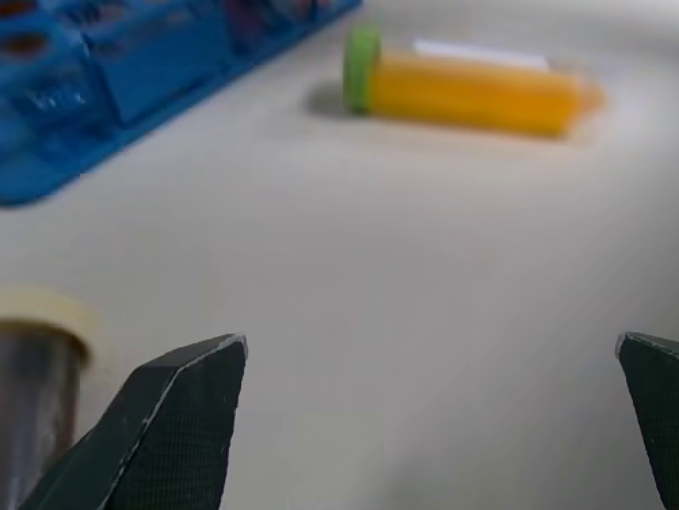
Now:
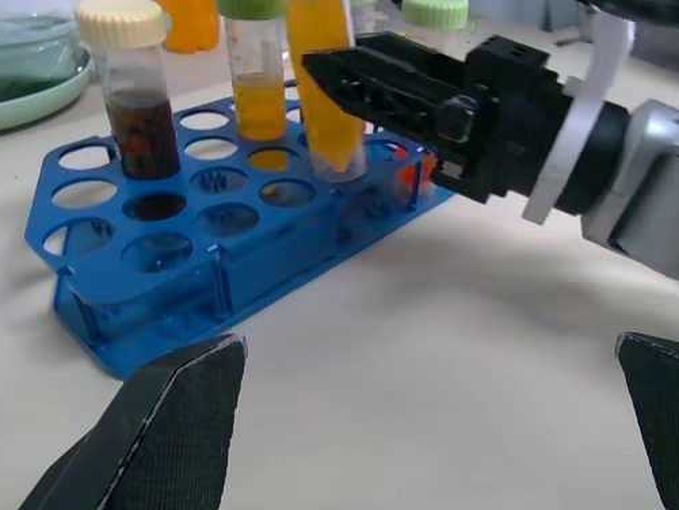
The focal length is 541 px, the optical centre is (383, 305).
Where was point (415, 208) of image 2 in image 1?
[317, 16]
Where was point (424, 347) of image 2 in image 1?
[340, 134]
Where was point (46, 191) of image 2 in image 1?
out of view
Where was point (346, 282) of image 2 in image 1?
[248, 89]
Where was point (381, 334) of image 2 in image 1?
[292, 129]
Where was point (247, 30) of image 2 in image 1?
out of view
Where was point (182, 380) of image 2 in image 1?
on the gripper
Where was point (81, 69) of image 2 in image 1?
out of view
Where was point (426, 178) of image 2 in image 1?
out of view
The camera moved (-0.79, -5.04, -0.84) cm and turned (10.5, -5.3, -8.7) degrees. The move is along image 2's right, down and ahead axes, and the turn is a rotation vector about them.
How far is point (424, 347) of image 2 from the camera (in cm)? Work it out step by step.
Match in image 1: (340, 134)
Lens distortion: small
With the camera's turn undone = (340, 134) rotated by (-10.5, 5.3, 8.7) degrees = (409, 237)
Parallax in y = 237 - 347 = -110 px
Pixels from centre = 237 - 305 = -68 px
Depth = (focal length * move down - pixels from centre * move ahead) / parallax = (541 * (-5.04) - (-68) * (-0.84)) / (-110) = (-2726.64 - 57.12) / (-110) = -2783.76 / (-110) = 25.3 cm
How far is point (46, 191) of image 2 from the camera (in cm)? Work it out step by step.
Match in image 1: out of view, so can't triangulate
Estimated depth: about 26.2 cm
